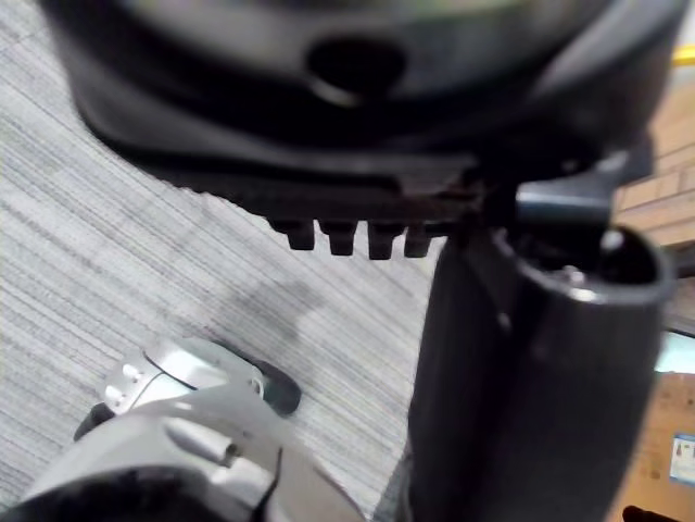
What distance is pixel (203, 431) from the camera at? That's 0.08 m.
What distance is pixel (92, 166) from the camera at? That's 0.52 m.
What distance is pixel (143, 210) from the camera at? That's 0.54 m.
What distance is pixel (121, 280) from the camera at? That's 0.53 m.
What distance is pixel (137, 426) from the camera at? That's 0.08 m.
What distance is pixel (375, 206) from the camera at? That's 0.06 m.
